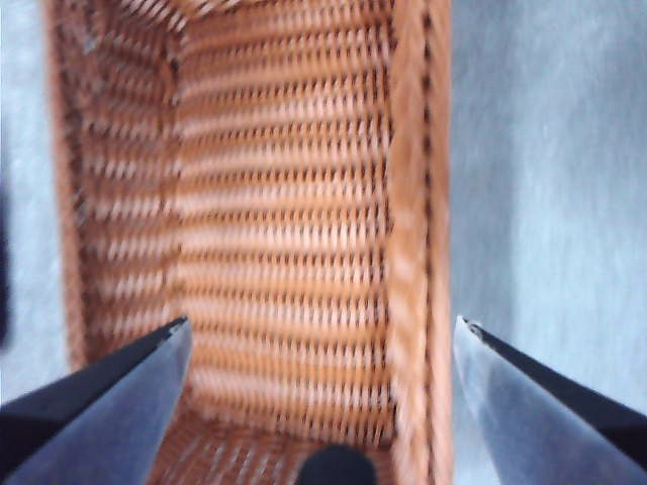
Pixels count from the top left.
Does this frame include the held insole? no
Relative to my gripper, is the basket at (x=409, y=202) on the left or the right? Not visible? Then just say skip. right
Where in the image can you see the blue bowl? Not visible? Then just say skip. skip
